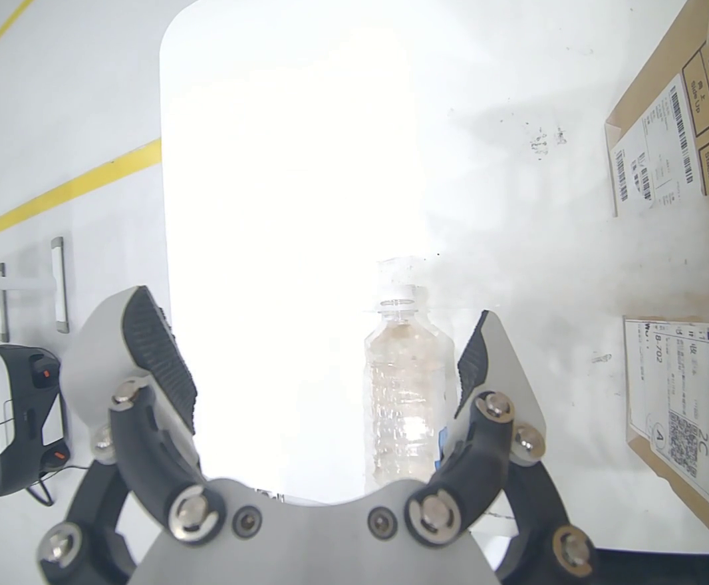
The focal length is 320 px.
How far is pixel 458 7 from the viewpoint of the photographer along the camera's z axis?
0.881 feet

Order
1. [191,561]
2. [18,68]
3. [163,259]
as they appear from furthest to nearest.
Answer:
[18,68]
[163,259]
[191,561]

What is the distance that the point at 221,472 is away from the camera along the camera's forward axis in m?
0.35

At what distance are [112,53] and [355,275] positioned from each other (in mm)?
1819

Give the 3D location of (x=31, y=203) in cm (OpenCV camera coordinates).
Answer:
(-176.1, -49.4, 148.2)

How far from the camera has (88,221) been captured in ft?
4.31

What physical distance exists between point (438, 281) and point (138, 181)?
1410mm

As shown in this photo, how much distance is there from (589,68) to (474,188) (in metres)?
0.12

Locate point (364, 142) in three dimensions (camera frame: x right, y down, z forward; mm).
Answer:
(9, -138, 296)

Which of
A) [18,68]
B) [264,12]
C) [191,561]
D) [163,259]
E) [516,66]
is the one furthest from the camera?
[18,68]

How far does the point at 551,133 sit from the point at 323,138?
0.19 m

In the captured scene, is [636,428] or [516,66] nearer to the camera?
[636,428]

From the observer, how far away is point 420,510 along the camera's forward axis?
0.196 feet

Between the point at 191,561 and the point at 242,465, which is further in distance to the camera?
the point at 242,465

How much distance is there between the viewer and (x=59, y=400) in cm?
135.8

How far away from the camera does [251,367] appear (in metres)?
0.34

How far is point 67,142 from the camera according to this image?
1376mm

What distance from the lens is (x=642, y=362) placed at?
8.13 inches

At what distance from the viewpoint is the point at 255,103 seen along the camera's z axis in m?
0.33

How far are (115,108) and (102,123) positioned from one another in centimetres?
10.1

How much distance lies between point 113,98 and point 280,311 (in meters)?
1.63

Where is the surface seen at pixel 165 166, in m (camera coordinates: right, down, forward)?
(-0.239, -0.161, 0.375)

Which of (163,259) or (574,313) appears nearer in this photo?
(574,313)
